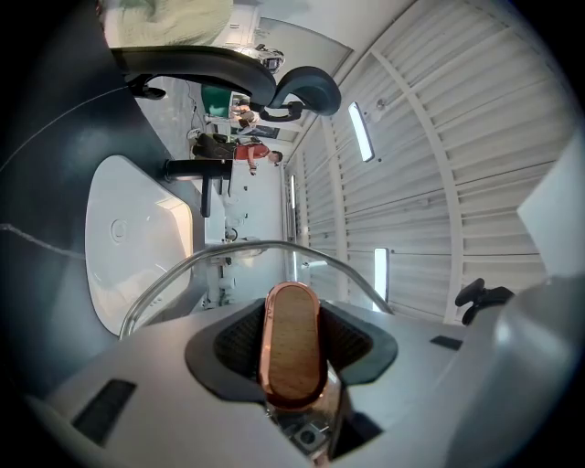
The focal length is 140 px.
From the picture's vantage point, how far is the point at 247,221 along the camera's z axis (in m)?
4.184

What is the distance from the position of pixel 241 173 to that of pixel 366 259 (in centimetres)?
434.0

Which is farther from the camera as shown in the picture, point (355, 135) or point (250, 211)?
point (250, 211)

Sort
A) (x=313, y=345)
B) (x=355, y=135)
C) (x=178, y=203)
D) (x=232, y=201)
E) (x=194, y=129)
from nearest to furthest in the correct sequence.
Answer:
(x=313, y=345) → (x=178, y=203) → (x=194, y=129) → (x=355, y=135) → (x=232, y=201)

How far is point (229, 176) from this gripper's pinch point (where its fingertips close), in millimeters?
329

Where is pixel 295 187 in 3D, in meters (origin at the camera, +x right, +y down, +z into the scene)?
(0.101, -1.378, 4.343)

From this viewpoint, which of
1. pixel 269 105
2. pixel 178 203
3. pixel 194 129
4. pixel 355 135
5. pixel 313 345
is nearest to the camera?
pixel 313 345

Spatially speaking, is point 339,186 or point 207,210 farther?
point 339,186

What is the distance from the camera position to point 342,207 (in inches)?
103.09

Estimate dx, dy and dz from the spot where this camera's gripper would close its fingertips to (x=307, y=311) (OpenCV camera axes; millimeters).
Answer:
(3, 7, -16)

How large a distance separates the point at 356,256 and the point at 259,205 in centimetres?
325.3

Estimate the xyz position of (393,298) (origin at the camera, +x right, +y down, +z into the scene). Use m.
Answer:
(1.444, 0.979, 1.590)

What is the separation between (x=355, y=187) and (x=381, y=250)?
1300mm

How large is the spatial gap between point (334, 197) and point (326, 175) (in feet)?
2.582

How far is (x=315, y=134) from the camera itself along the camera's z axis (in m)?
3.427

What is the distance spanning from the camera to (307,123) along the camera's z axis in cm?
333.0

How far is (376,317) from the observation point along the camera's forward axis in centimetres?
6.8

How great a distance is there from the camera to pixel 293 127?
3.476m

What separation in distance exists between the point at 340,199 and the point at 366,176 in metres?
0.705

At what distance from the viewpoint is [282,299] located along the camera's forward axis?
0.098 metres

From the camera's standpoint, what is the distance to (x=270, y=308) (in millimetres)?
94

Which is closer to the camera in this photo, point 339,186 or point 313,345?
point 313,345

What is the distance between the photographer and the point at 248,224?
13.720 feet

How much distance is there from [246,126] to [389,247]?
361.5cm

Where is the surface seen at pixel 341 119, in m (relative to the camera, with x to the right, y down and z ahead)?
(1.077, -2.453, 2.454)

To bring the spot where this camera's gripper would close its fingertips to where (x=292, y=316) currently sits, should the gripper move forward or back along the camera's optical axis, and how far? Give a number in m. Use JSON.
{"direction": "back", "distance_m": 0.020}

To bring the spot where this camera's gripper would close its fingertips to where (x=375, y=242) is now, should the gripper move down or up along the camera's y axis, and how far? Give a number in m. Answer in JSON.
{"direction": "down", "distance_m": 0.142}
